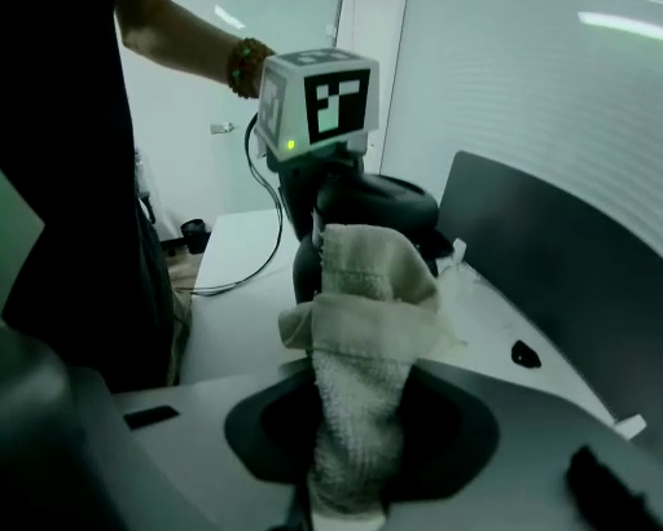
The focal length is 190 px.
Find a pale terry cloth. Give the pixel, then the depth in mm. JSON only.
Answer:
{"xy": [358, 355], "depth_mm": 82}

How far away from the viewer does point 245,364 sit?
241 millimetres

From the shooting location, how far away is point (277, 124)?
0.377ft

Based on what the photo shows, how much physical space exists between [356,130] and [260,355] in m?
0.283

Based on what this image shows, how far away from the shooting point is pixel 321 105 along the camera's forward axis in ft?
0.355

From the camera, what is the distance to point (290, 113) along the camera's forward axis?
0.106 metres

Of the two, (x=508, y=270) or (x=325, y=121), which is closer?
(x=325, y=121)

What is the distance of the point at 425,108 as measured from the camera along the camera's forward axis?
0.455 meters

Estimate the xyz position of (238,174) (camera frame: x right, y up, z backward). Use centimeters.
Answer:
(-81.3, 77.0, -154.6)

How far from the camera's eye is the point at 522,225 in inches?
10.23

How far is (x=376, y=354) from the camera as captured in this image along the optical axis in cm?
8.1

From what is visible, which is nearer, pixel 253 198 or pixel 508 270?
pixel 508 270

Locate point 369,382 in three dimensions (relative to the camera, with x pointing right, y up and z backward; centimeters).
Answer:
(1.6, -5.3, -7.9)

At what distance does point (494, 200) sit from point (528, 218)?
0.274 ft

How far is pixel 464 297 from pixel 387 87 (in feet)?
2.521

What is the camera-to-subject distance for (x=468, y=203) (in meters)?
0.368

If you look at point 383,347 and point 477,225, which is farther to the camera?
point 477,225

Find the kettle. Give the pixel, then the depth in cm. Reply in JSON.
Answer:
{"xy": [367, 209], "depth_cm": 11.8}

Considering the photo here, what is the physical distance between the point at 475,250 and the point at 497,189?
0.147 metres
